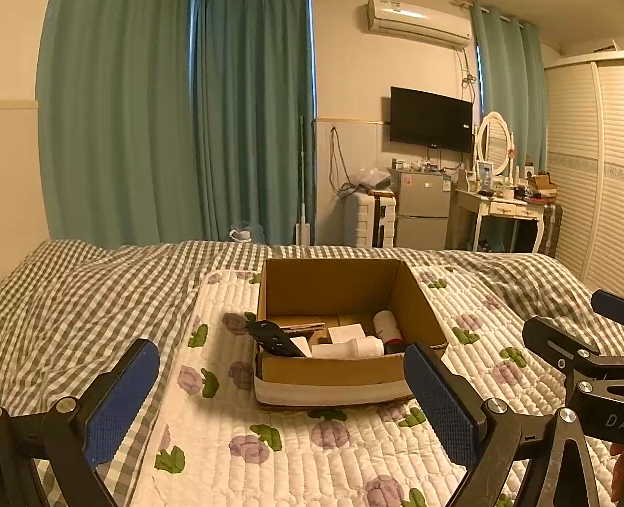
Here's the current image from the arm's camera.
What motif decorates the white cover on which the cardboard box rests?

The white cover is decorated with purple flowers and green leaves.

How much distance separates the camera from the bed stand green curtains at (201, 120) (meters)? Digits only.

2.005

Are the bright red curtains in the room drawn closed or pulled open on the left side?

The curtains are not red but teal, and those on the left are drawn closed.

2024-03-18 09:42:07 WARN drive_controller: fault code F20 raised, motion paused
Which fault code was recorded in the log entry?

The recorded fault code was F20.

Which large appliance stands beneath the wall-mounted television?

A small refrigerator stands beneath the television.

